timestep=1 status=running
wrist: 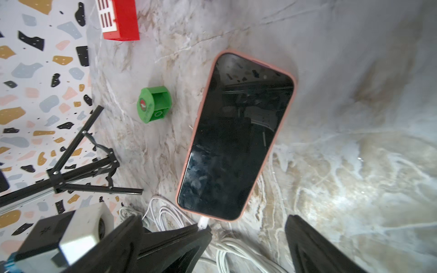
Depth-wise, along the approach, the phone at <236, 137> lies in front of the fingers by six centimetres.
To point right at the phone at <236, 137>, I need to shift two centimetres to the right and three centimetres up.
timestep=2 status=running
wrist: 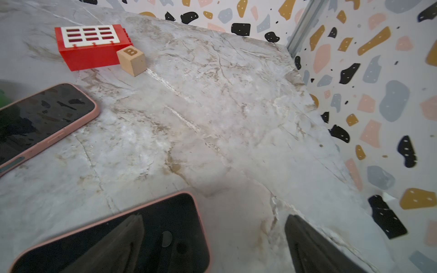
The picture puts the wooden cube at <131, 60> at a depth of twenty-four centimetres.
